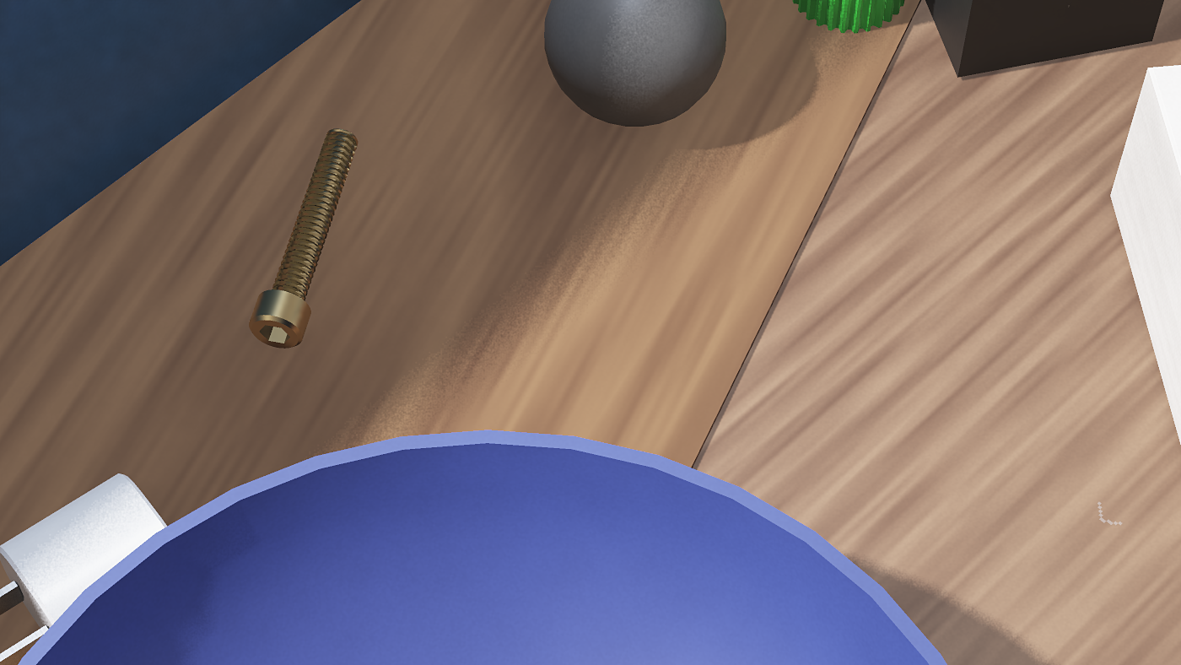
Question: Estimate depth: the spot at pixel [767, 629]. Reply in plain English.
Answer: The camera is 45.9 centimetres from the spot at pixel [767, 629].

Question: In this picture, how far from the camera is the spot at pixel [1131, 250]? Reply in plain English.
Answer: The depth is 54.3 centimetres.

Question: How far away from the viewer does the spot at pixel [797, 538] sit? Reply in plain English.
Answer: About 44.6 centimetres.

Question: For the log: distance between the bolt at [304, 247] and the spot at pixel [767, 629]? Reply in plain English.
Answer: They're about 14.7 centimetres apart.

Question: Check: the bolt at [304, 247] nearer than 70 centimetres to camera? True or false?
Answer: True

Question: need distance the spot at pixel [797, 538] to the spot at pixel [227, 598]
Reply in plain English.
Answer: They're about 11.1 centimetres apart.

